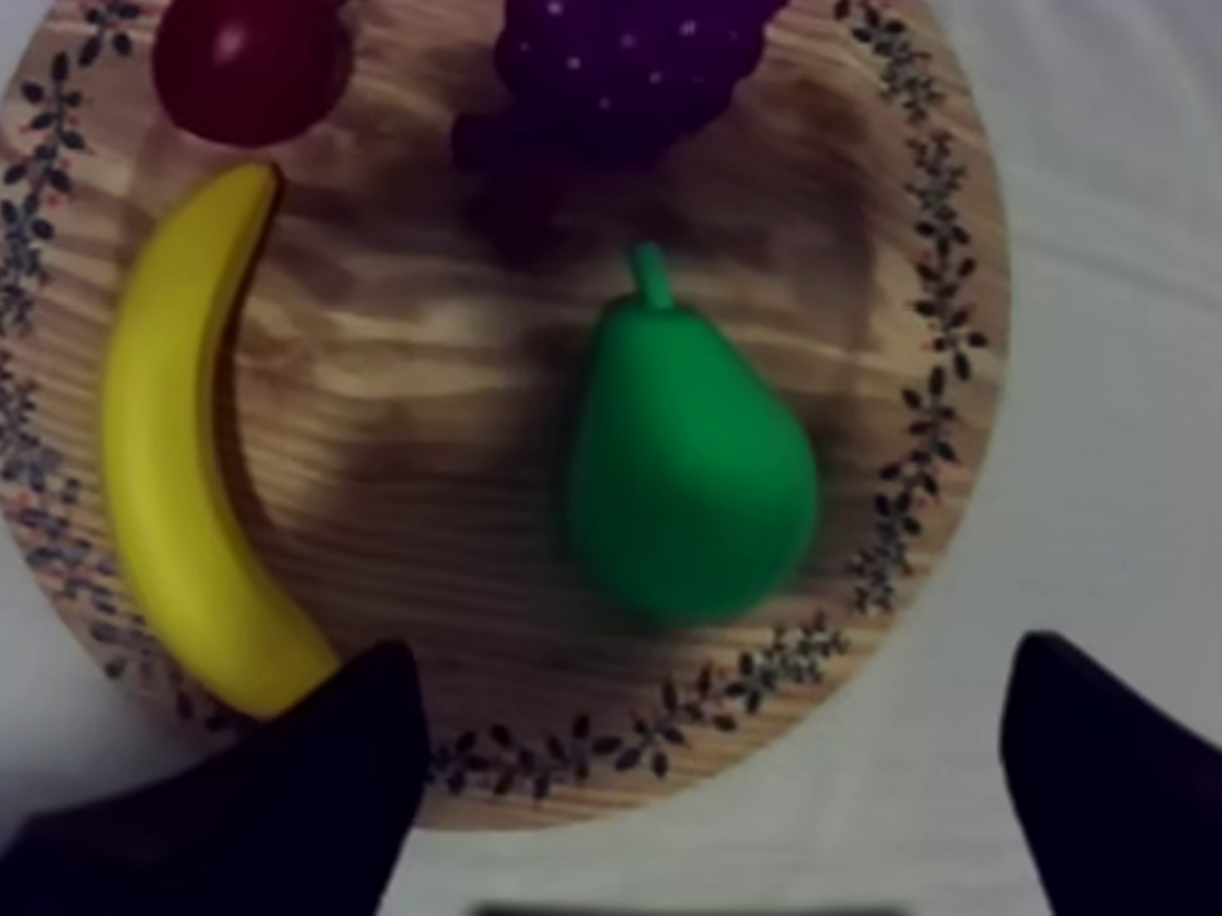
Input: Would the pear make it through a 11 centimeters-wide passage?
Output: Yes.
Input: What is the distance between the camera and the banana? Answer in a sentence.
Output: Its depth is about 18.8 centimeters.
